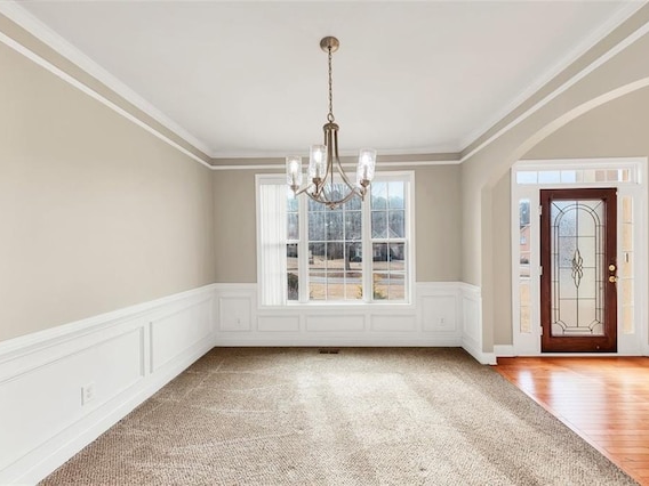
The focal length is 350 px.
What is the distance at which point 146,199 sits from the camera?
10.8 feet

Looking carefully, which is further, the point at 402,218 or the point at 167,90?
the point at 402,218

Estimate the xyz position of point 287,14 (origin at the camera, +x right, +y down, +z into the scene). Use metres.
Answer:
(-0.20, -1.27, 1.98)

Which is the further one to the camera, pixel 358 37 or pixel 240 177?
pixel 240 177

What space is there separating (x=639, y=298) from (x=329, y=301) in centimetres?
387

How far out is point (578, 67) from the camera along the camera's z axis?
7.62 ft

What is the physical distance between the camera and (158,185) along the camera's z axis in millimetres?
3510

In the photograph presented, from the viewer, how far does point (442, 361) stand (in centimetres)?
417

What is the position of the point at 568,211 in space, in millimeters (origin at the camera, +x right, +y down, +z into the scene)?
(3038, -391, 4316)

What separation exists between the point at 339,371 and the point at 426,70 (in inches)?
120

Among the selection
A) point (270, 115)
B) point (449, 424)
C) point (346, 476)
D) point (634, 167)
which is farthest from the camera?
point (634, 167)

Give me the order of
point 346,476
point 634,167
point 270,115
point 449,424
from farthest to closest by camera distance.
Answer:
point 634,167 → point 270,115 → point 449,424 → point 346,476

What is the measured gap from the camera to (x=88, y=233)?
8.38ft

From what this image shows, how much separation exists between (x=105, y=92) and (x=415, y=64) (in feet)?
7.66

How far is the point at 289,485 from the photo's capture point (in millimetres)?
2054

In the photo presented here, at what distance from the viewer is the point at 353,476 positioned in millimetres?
2127

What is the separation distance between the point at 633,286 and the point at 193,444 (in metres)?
5.12

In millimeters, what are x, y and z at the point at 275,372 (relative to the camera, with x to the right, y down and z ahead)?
(-524, 1415, 3885)

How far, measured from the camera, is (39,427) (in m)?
2.14

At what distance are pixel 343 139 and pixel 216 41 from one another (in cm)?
224

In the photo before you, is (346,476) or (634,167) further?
(634,167)

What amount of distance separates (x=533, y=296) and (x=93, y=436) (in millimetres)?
4598

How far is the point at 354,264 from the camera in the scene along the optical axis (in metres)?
4.97
